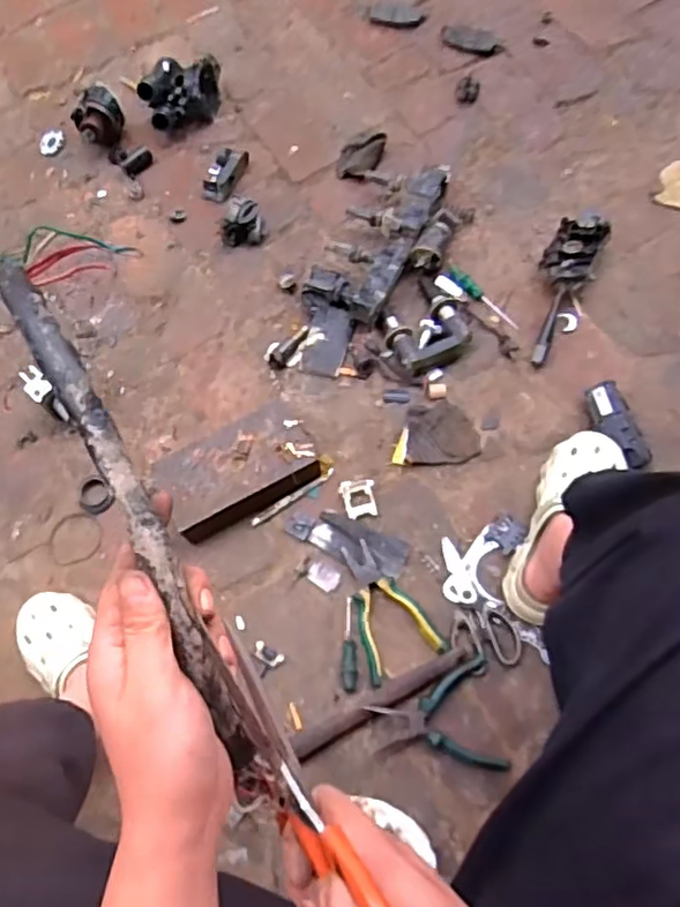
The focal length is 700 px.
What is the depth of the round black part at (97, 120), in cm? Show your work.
Opposite edges: (97, 84), (97, 145)
Real size parallel to the image plane: about 11.5 cm
Size in the image = 145 - 84 = 61 px
Distance = focal length * real size / size in the image = 700 * 11.5 / 61 = 132.0 cm
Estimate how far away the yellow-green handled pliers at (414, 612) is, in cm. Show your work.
Opposite edges: (361, 540), (374, 688)
Real size parallel to the image plane: about 20.1 cm
Size in the image = sqrt((374 - 361)^2 + (688 - 540)^2) = 149 px
Distance = focal length * real size / size in the image = 700 * 20.1 / 149 = 94.4 cm
